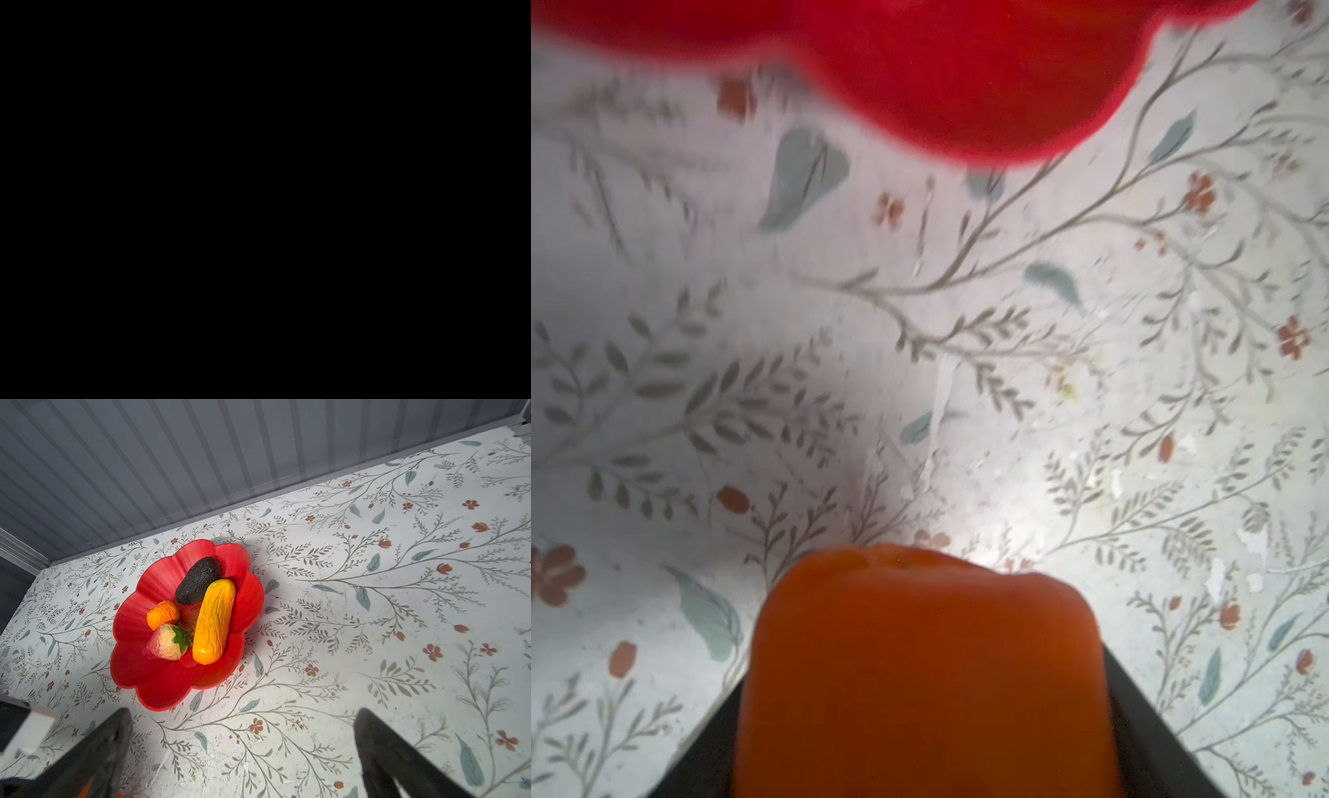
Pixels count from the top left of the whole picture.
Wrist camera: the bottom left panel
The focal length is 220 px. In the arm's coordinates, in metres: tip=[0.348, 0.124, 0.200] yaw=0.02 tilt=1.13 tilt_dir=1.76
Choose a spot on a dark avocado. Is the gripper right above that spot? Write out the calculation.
Dark avocado: at (199, 580)
Where the gripper would land: (303, 748)
Error right in the image ≈ -0.121 m
Error up in the image ≈ 0.208 m
Image right, in the arm's axes = (cos(yaw), sin(yaw)) = (cos(0.02), sin(0.02)) = (1.000, 0.020)
Image up, in the arm's axes = (-sin(yaw), cos(yaw)) = (-0.020, 1.000)
Move = error right · image right + error up · image up = -0.121 · (1.000, 0.020) + 0.208 · (-0.020, 1.000) = (-0.125, 0.206) m
New position = tip + move = (0.348, 0.124) + (-0.125, 0.206) = (0.223, 0.330) m
Distance to move = √((-0.125)² + 0.206²) = 0.241 m
Lined up (within 0.02 m)? 0.241 ≥ 0.02, so no
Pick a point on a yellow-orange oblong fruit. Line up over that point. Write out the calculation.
Yellow-orange oblong fruit: at (214, 622)
Where the gripper would land: (303, 748)
Error right in the image ≈ -0.093 m
Error up in the image ≈ 0.138 m
Image right, in the arm's axes = (cos(yaw), sin(yaw)) = (cos(0.02), sin(0.02)) = (1.000, 0.020)
Image up, in the arm's axes = (-sin(yaw), cos(yaw)) = (-0.020, 1.000)
Move = error right · image right + error up · image up = -0.093 · (1.000, 0.020) + 0.138 · (-0.020, 1.000) = (-0.096, 0.136) m
New position = tip + move = (0.348, 0.124) + (-0.096, 0.136) = (0.252, 0.260) m
Distance to move = √((-0.096)² + 0.136²) = 0.166 m
Already lined up (within 0.02 m)? 0.166 ≥ 0.02, so no
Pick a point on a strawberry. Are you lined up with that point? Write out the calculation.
Strawberry: at (164, 646)
Where the gripper would land: (303, 748)
Error right in the image ≈ -0.164 m
Error up in the image ≈ 0.113 m
Image right, in the arm's axes = (cos(yaw), sin(yaw)) = (cos(0.02), sin(0.02)) = (1.000, 0.020)
Image up, in the arm's axes = (-sin(yaw), cos(yaw)) = (-0.020, 1.000)
Move = error right · image right + error up · image up = -0.164 · (1.000, 0.020) + 0.113 · (-0.020, 1.000) = (-0.166, 0.110) m
New position = tip + move = (0.348, 0.124) + (-0.166, 0.110) = (0.182, 0.234) m
Distance to move = √((-0.166)² + 0.110²) = 0.199 m
Lined up (within 0.02 m)? 0.199 ≥ 0.02, so no
